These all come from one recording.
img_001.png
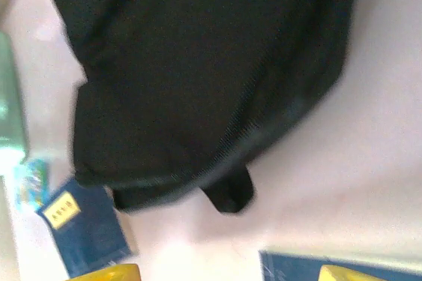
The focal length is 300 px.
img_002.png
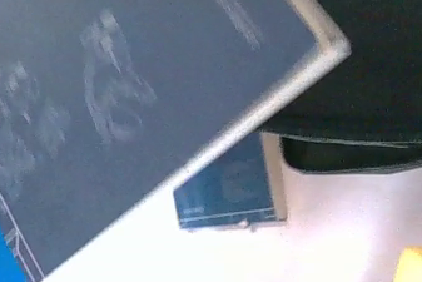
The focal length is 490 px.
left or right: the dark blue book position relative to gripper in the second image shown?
Left
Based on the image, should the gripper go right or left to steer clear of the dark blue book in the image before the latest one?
Left
